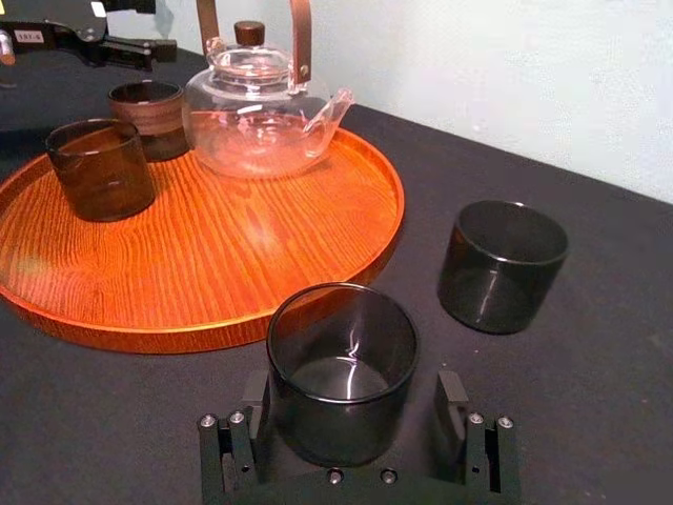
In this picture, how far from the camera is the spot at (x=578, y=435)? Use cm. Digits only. 21.1
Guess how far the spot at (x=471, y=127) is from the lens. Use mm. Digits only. 506
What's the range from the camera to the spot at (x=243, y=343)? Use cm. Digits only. 24.6
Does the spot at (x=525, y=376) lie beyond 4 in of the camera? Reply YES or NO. YES
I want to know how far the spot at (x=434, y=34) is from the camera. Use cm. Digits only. 48.0
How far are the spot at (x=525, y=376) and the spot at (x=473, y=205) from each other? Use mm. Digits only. 110
